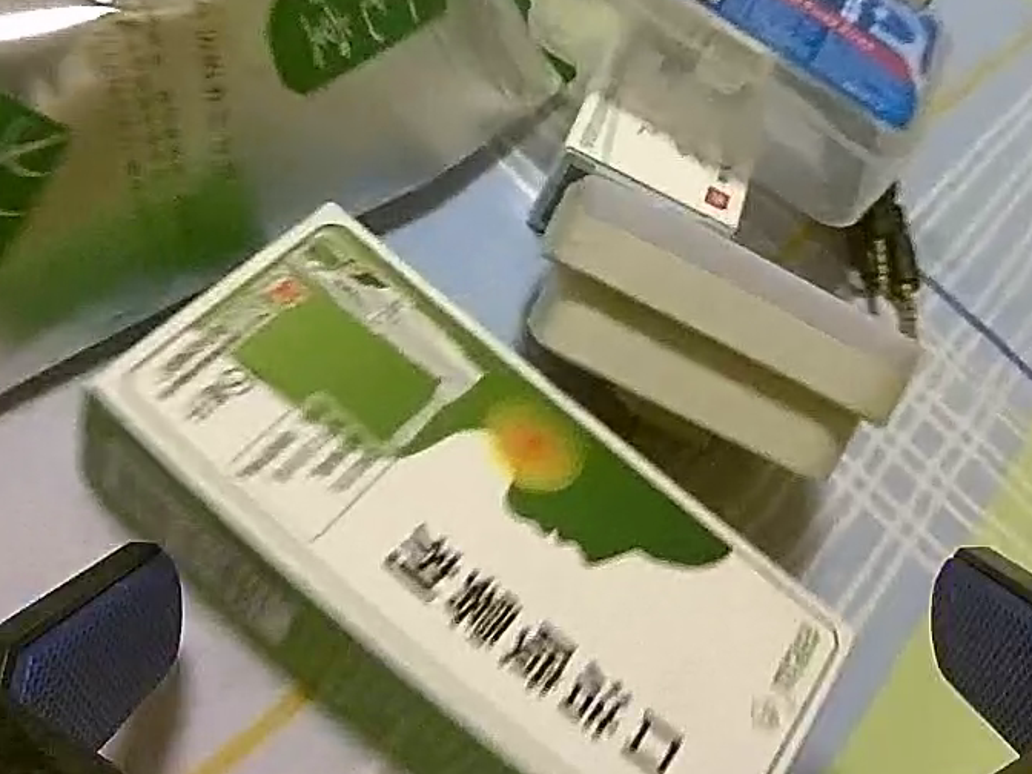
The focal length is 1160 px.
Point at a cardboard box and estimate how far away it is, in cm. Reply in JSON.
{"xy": [479, 579], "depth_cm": 15.7}
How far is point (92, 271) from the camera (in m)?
0.18
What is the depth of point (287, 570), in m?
0.15
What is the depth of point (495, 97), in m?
0.24
